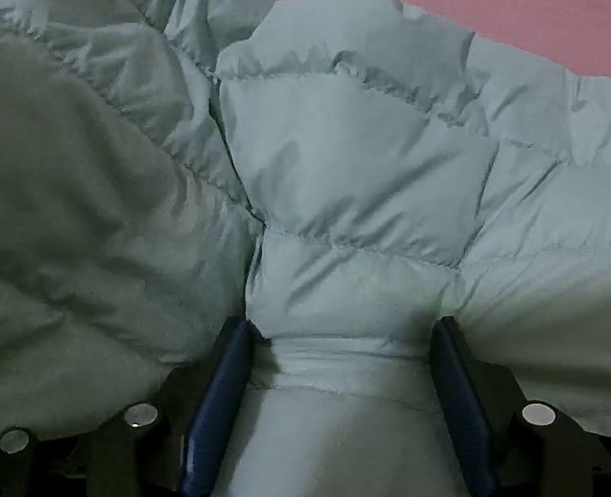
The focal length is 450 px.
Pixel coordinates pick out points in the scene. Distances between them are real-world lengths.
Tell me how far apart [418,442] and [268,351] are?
0.045m

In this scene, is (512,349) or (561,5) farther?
(561,5)

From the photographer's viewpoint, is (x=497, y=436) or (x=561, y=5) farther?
(x=561, y=5)

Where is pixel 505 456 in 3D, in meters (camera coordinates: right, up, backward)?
(0.034, -0.037, -0.067)

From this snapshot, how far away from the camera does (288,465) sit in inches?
3.39

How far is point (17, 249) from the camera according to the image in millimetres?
86

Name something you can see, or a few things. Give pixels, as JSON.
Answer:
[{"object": "pale blue quilted puffer jacket", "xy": [561, 201]}]

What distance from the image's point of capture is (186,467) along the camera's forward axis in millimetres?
70

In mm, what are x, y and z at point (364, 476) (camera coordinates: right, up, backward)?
(12, -48, -85)

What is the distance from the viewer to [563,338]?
0.342 feet

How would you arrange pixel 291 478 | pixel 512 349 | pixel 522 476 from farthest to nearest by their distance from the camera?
pixel 512 349 → pixel 291 478 → pixel 522 476

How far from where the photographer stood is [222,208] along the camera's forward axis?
4.97 inches

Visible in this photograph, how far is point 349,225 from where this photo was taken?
123 millimetres

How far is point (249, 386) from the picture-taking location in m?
0.106

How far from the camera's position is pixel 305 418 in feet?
0.316

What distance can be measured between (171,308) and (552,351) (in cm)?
10.1

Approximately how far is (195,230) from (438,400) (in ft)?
0.253

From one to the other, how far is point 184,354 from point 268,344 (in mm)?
22
